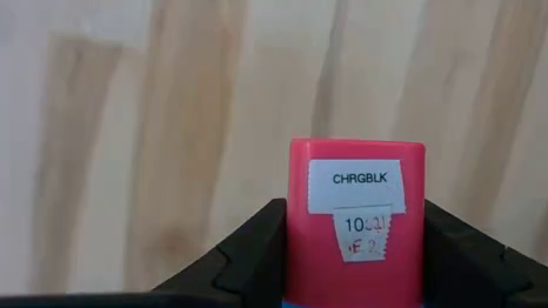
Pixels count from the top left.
Is point [291, 29] or is the pink charger block @ [354, 222] the farther one from the camera?
point [291, 29]
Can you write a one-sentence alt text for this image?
A pink block with white labels, one reading CHRGBLK, sits between black gripper fingers above a wood-grain surface.
Between the pink charger block @ [354, 222] and point [340, 62], how far is it?
roughly 14.1 centimeters
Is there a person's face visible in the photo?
No, there is no face in the photo.
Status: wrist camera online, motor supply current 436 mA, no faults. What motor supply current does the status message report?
The reported motor supply current is 436 mA.
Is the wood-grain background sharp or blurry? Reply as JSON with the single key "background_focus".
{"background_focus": "blurry"}
How far away from the viewer does point [340, 62] sit?
roughly 20.9 centimeters
